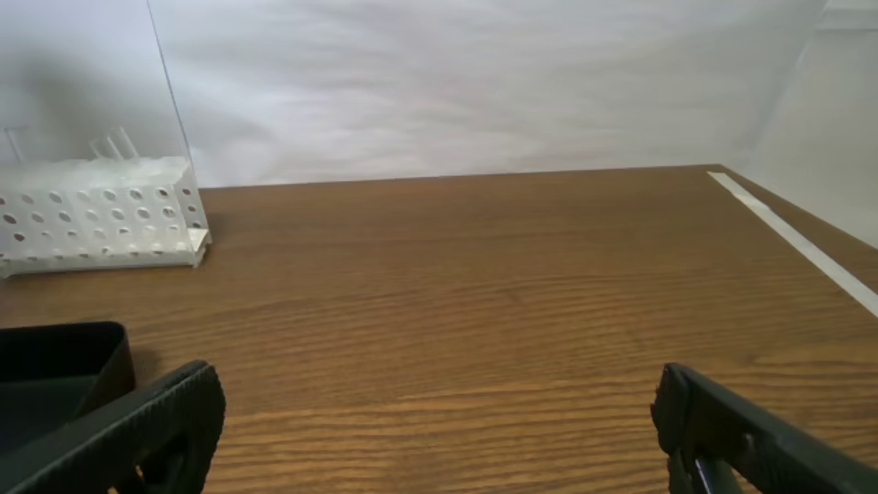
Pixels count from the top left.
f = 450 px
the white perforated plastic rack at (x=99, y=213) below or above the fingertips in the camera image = above
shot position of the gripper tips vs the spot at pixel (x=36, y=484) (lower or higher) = higher
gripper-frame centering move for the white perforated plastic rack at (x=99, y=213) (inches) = left by 12.4, down by 3.5
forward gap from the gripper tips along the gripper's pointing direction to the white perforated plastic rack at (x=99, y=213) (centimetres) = 29.7
